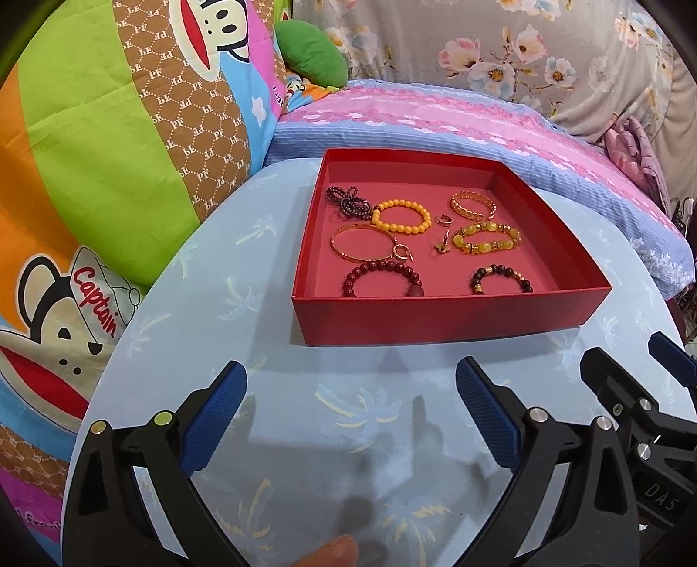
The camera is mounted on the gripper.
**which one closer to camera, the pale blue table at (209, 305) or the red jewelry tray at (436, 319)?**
The red jewelry tray

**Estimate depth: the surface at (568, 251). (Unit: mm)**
190 millimeters

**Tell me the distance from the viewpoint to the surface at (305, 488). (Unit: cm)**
11.3 centimeters

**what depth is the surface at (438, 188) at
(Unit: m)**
0.325 meters

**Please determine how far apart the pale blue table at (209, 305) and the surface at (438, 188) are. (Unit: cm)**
30.1 centimeters

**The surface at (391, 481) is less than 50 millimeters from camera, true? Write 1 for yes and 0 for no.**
0

